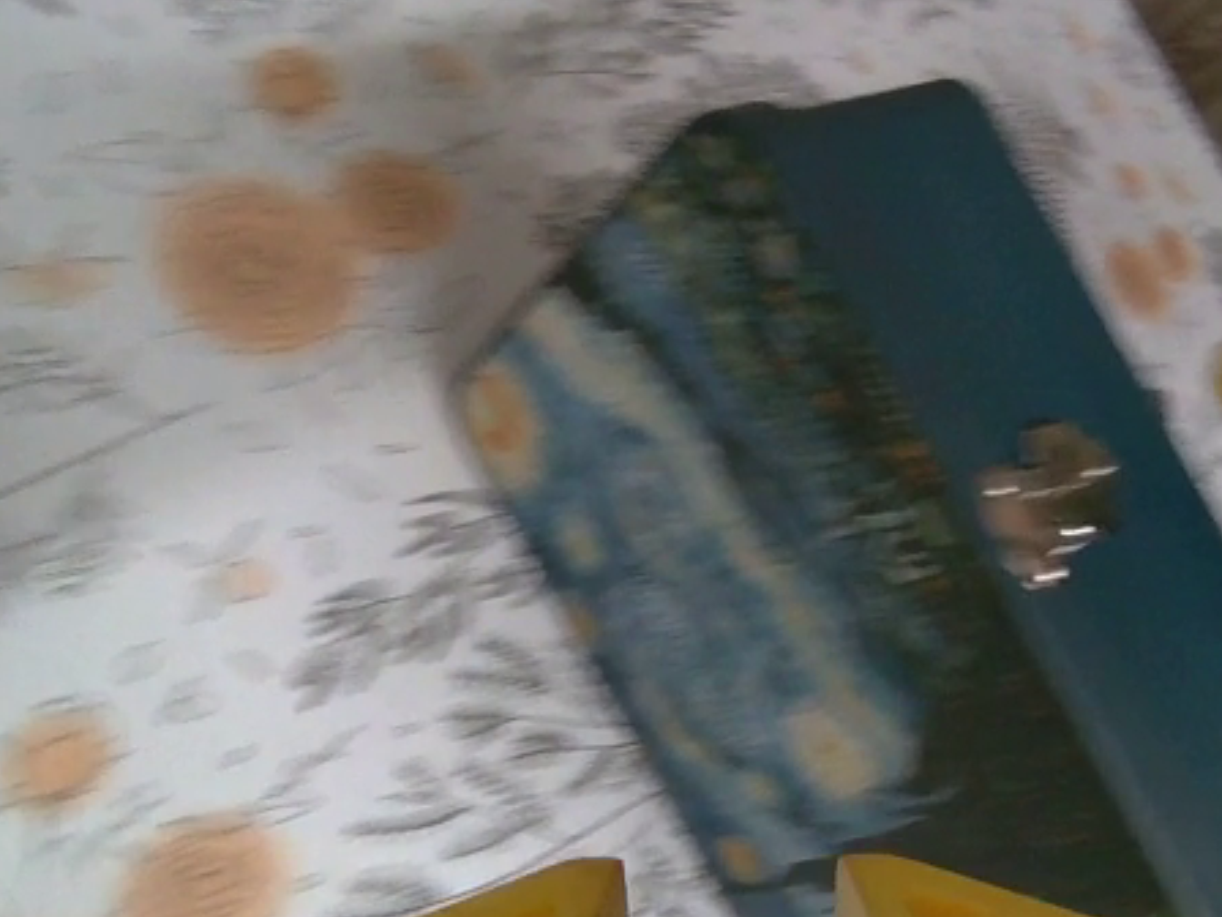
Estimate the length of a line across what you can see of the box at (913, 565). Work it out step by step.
Real size ~ 13.9 cm
Opposite edges: (630, 725), (1160, 427)
Size in the image = sqrt((1160 - 630)**2 + (725 - 427)**2) = 608 px
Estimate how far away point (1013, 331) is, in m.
0.194
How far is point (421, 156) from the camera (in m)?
0.289
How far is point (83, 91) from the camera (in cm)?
24.5
